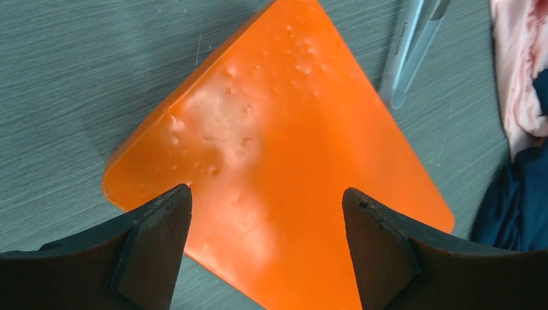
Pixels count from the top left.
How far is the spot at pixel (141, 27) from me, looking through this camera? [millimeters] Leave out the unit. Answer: 238
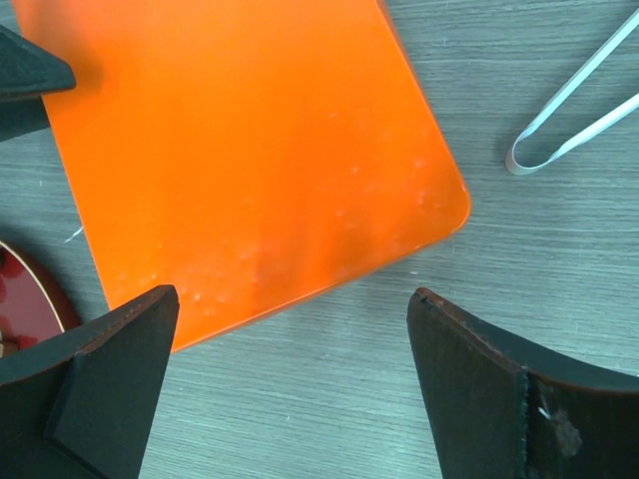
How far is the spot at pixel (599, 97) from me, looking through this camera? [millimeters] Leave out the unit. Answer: 247
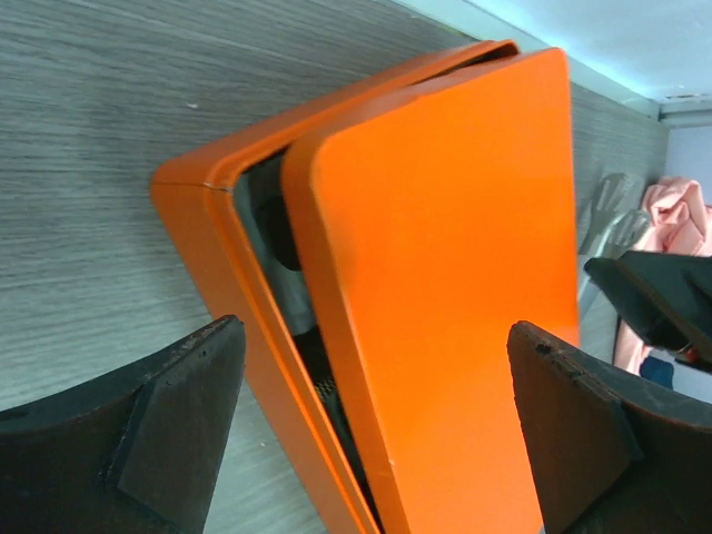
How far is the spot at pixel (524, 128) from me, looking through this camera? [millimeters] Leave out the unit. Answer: 240
